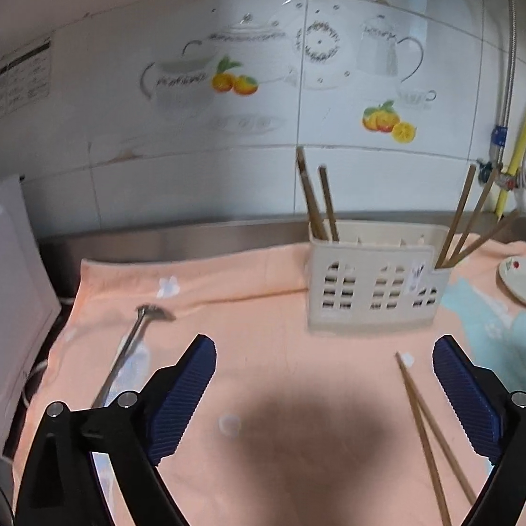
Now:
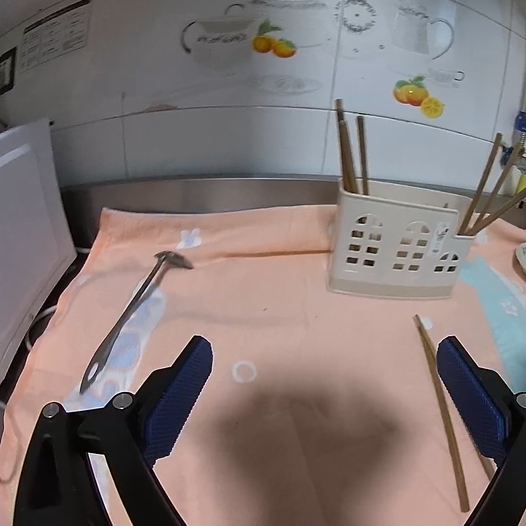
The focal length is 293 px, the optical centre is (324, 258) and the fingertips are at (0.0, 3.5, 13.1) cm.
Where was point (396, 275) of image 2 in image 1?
[374, 314]
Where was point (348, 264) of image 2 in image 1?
[324, 309]
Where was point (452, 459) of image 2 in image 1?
[436, 493]
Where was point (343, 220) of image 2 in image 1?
[315, 267]
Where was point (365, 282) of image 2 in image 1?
[343, 323]
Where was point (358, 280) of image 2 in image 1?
[336, 322]
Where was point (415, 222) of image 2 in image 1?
[389, 264]
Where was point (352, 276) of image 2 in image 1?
[329, 319]
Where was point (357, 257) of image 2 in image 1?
[333, 301]
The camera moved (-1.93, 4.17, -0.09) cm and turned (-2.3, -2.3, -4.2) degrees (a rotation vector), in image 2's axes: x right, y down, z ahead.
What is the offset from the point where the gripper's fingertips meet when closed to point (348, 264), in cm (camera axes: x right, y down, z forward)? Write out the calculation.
Same point in image 1: (324, 309)
Lens distortion: small
Without the rotation = (324, 309) rotated by (2.3, 2.3, 4.2) degrees = (332, 297)
Disparity in y = 297 - 264 = 33 px
Pixels from centre = 297 - 258 = 39 px
Depth = (focal length * move down - pixels from centre * move ahead) / disparity = (293 * 4.17 - 39 * (-0.09)) / 33 = (1221.81 - (-3.51)) / 33 = 1225.32 / 33 = 37.1 cm
Right of the camera = (x - centre x) * depth / focal length = (348 - 324) * 37.1 / 293 = 3.0 cm
Down from the camera = (y - centre y) * depth / focal length = (264 - 258) * 37.1 / 293 = 0.8 cm
Offset = (right, down, depth) - fingertips = (3.0, 0.8, 37.1) - (0.0, 3.5, 13.1) = (3.0, -2.7, 24.0) cm
Between the fingers? no
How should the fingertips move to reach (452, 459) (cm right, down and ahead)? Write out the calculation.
Same point in image 1: (436, 493)
Lens distortion: too large to triangulate
Depth ≈ 20.3 cm
Right of the camera ≈ 11.9 cm
Down from the camera ≈ 18.6 cm
Offset = (right, down, depth) - fingertips = (11.9, 18.6, 20.3) - (0.0, 3.5, 13.1) = (11.9, 15.1, 7.2) cm
Between the fingers? no
